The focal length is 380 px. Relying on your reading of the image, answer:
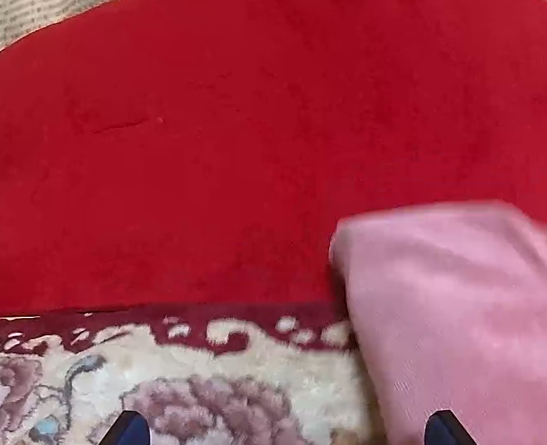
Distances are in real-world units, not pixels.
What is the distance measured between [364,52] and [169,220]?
0.329 m

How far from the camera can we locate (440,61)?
445mm

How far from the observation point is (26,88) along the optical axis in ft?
1.719

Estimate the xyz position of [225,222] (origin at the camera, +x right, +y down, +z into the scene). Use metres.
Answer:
(-0.053, -0.001, 0.423)

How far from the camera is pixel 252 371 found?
0.263m

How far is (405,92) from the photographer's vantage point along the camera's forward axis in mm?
443

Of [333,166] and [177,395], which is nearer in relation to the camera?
[177,395]

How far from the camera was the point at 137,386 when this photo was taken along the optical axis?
9.63 inches

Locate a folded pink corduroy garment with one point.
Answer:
(514, 343)

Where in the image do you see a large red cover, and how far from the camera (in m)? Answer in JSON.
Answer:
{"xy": [286, 133], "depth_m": 0.447}

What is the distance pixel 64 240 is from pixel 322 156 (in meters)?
0.336

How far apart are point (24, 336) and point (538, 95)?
71.9 cm

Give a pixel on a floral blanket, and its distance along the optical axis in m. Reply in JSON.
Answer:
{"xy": [194, 442], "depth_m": 0.202}

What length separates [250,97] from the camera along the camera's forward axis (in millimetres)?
462

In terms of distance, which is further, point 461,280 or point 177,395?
point 177,395

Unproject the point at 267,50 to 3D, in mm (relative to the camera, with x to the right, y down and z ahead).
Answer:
(-9, -235, 475)

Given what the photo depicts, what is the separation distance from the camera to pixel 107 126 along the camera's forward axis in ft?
1.562

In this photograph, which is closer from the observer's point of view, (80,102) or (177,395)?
(177,395)

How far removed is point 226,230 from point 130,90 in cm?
25.8

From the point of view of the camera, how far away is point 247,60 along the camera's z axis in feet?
1.559
